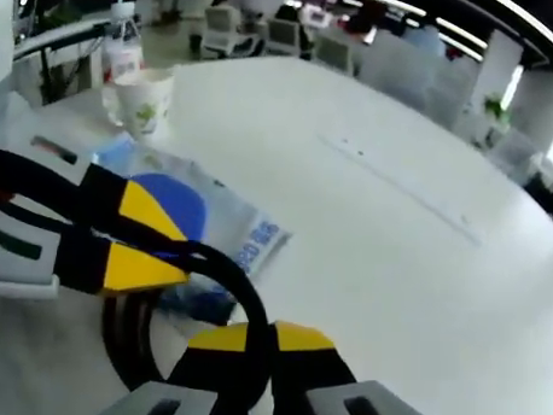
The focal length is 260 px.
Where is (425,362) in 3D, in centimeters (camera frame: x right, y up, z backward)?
(12.4, -12.5, -15.5)

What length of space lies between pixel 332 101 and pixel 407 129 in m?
0.197

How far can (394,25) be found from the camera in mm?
2225

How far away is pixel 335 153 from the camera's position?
1.168 ft

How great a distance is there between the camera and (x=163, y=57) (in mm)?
3136

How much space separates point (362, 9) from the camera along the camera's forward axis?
2282 mm

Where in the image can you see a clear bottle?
(120, 44)

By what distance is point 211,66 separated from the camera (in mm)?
595

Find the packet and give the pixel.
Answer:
[222, 231]

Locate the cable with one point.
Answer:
(132, 333)

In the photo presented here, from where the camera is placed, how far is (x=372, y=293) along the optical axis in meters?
0.197

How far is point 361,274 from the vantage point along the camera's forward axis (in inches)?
8.28

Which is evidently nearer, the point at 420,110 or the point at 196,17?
the point at 420,110

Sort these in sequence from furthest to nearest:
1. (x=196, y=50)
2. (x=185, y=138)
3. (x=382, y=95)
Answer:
(x=196, y=50) → (x=382, y=95) → (x=185, y=138)

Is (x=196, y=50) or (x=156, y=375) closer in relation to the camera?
(x=156, y=375)

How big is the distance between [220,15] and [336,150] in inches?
103.26

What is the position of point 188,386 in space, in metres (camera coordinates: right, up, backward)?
(-0.024, -0.051, -0.057)

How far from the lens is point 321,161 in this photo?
1.088ft

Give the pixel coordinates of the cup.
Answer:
(144, 104)

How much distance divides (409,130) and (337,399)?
0.632m

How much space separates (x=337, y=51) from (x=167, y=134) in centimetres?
217.5
